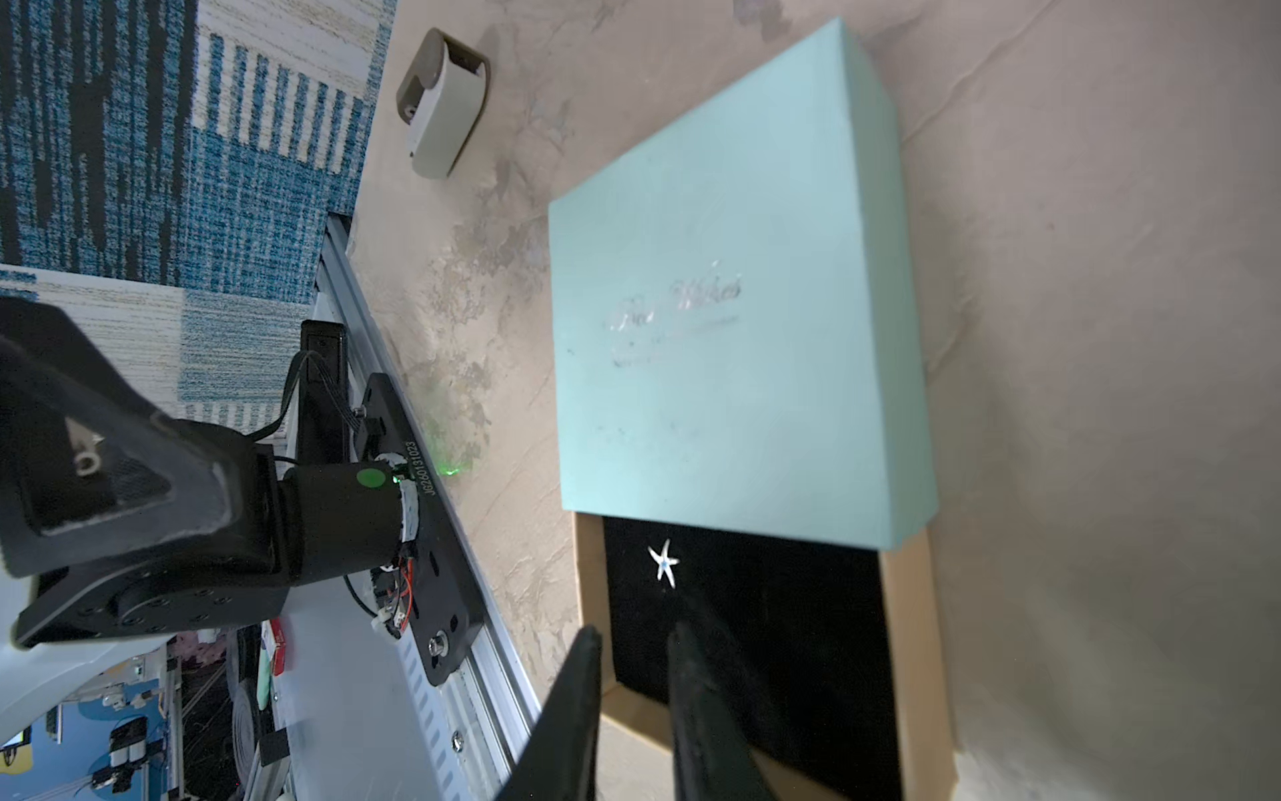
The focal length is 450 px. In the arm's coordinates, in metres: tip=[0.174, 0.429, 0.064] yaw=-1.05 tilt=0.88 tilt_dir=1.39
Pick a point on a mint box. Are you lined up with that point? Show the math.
Mint box: pixel (728, 312)
Where the gripper would land if lowered vertically: (749, 591)
Gap right in the image ≈ 0.016 m, after correcting for the viewing angle (in raw pixels, the point is left of the landing spot)
Gap up in the image ≈ 0.068 m
Image right, in the arm's axes = (cos(yaw), sin(yaw)) = (cos(-1.05), sin(-1.05)) = (0.498, -0.867)
Image up, in the arm's axes = (-sin(yaw), cos(yaw)) = (0.867, 0.498)
Move = gap right · image right + gap up · image up = 0.016 · (0.498, -0.867) + 0.068 · (0.867, 0.498) = (0.067, 0.020) m
Goal = tip + move = (0.174, 0.429) + (0.067, 0.020) = (0.241, 0.449) m
Distance to move = √(0.067² + 0.020²) = 0.070 m
Lined up (within 0.02 m)? 0.070 ≥ 0.02, so no
